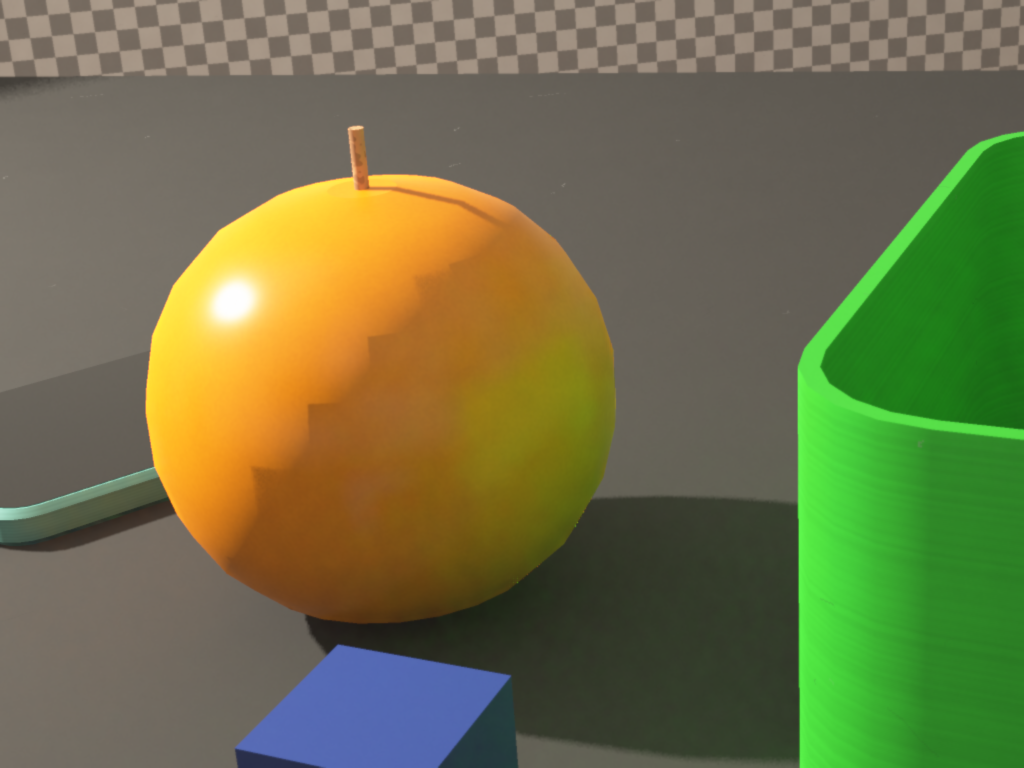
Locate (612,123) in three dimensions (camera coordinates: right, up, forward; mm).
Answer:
(38, 98, 636)

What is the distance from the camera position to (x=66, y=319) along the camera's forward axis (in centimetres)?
46.3

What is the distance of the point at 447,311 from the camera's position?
0.845ft

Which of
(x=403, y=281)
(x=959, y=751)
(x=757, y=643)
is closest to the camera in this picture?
(x=959, y=751)

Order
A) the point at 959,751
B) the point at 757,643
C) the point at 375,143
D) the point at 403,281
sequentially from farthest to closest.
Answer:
the point at 375,143 > the point at 757,643 > the point at 403,281 > the point at 959,751

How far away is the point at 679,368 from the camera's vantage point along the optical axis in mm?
398

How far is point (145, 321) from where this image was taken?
45.7 centimetres

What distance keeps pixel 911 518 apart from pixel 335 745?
0.077 m

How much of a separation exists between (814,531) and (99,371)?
0.774ft

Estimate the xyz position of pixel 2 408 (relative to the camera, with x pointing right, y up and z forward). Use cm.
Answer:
(-11.5, -0.6, 38.1)

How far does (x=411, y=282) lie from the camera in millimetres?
258

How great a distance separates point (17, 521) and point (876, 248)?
0.254m

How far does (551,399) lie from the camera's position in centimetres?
26.5

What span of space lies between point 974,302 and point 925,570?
0.121 m

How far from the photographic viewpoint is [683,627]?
0.286 m

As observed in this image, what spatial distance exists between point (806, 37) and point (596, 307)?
323.9cm

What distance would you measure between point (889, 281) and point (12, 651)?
16.3 cm

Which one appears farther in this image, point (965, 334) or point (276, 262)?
point (965, 334)

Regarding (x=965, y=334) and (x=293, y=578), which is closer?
(x=293, y=578)

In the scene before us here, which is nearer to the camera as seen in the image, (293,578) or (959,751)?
(959,751)

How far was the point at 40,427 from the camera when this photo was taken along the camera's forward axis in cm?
36.9

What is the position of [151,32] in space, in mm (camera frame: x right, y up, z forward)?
(-686, 669, 3201)

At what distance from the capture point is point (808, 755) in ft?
0.724
